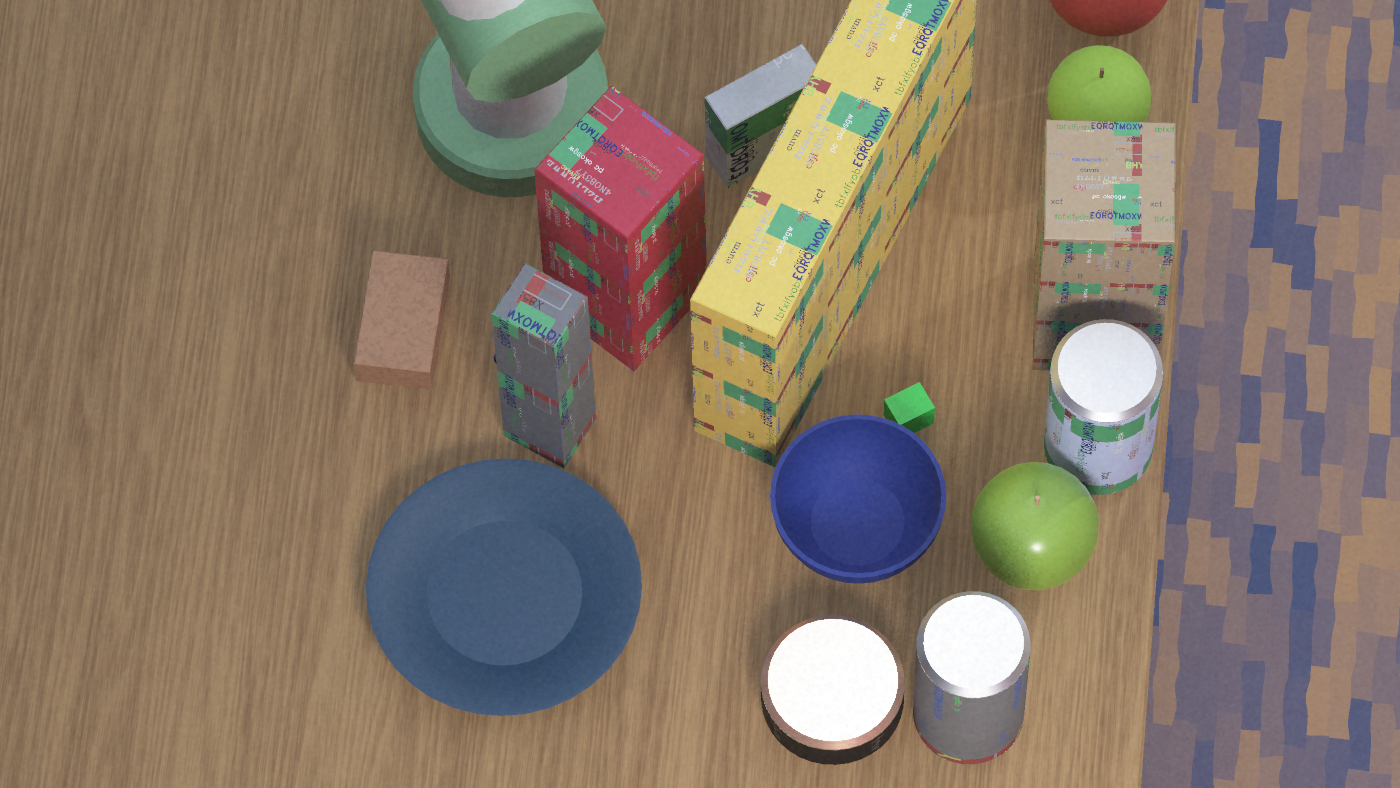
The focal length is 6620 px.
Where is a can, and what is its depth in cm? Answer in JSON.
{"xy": [1103, 404], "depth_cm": 388.6}
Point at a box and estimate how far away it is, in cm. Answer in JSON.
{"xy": [753, 114], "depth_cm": 400.3}
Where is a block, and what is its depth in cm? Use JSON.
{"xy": [910, 408], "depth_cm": 399.3}
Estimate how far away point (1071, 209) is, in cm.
385.5
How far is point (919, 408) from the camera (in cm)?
399.3
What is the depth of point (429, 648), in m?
3.952
